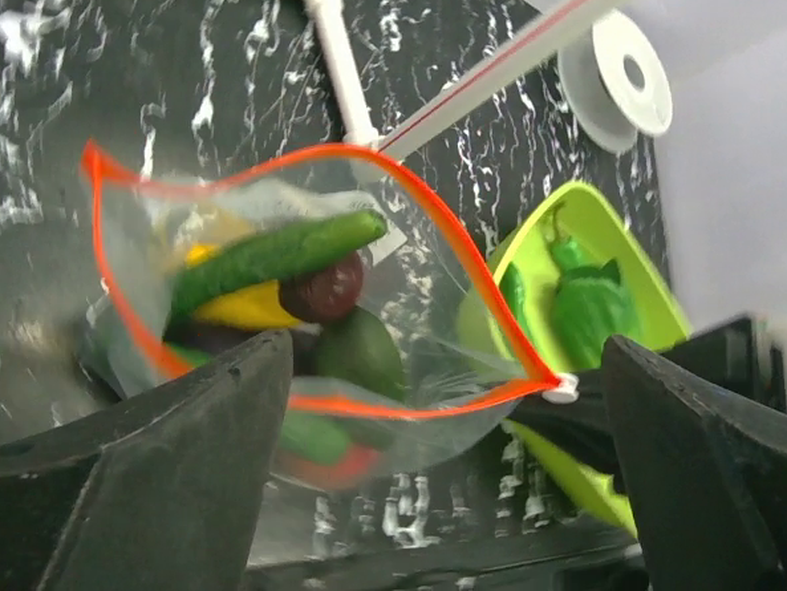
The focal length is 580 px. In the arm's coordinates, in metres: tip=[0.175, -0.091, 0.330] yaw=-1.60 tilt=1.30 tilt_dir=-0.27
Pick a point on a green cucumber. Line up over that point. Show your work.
Green cucumber: pixel (282, 253)
Going straight down, the gripper lands at: (138, 425)
Error right in the picture ~ 0.015 m
Error up in the picture ~ 0.075 m
Picture right, in the arm's axes = (cos(yaw), sin(yaw)) = (cos(-1.60), sin(-1.60)) = (-0.029, -1.000)
Picture up, in the arm's axes = (-sin(yaw), cos(yaw)) = (1.000, -0.029)
Move = error right * picture right + error up * picture up = 0.015 * (-0.029, -1.000) + 0.075 * (1.000, -0.029) = (0.075, -0.017) m
Goal = tip + move = (0.175, -0.091) + (0.075, -0.017) = (0.250, -0.108) m
Distance to move = sqrt(0.075**2 + (-0.017)**2) = 0.077 m
Lined up before the move (within 0.02 m)? 0.077 >= 0.02, so no
